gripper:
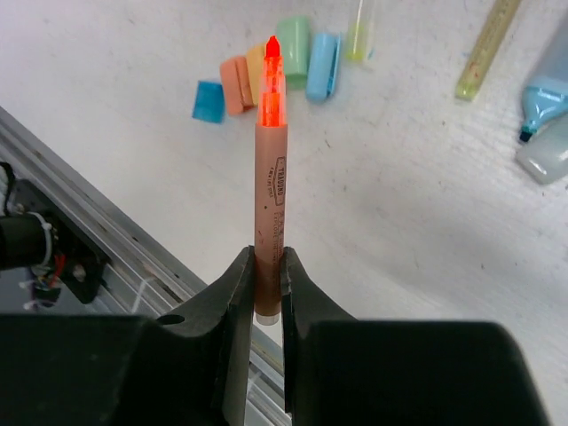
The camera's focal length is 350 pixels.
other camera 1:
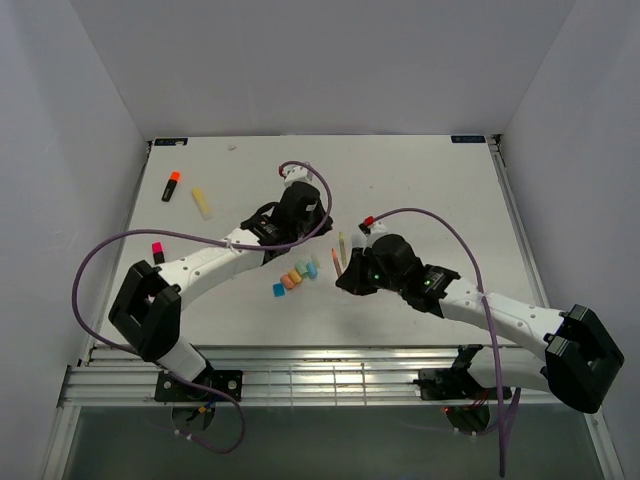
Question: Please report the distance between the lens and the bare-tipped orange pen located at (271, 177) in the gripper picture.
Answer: 12.1 centimetres

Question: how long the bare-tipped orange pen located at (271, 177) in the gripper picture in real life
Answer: 10.6 centimetres

